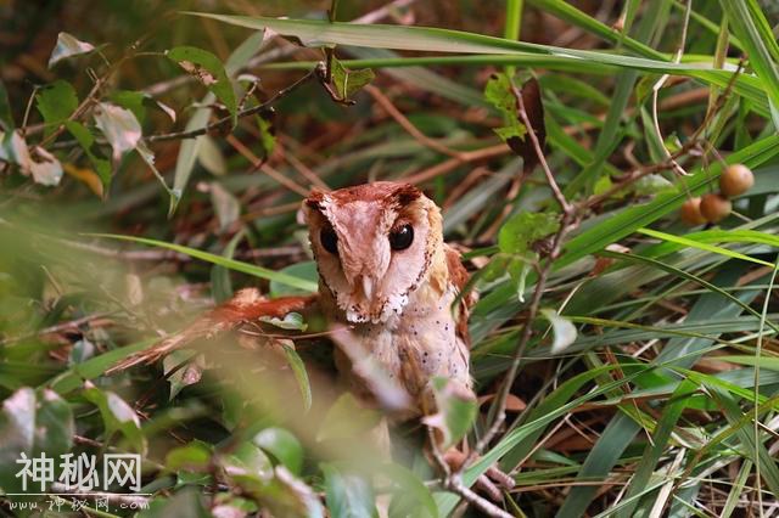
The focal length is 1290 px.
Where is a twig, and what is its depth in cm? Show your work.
Position in the image: (539, 285)
Opposite edges: (463, 467), (521, 95)
Apparent size = √((521 - 463)² + (467 - 95)²) = 376 px
Real size ≈ 16.8 cm
Distance = focal length × real size / apparent size = 1290 × 16.8 / 376 = 57.6 cm
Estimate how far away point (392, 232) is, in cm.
64.8
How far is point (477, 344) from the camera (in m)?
0.783
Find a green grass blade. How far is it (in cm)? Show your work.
Position in the image: (222, 260)
Opposite edges: (93, 234), (317, 287)
Apparent size = √((317 - 93)² + (287 - 234)²) = 230 px
Real size ≈ 14.3 cm
Distance = focal length × real size / apparent size = 1290 × 14.3 / 230 = 80.2 cm
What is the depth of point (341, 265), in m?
0.651
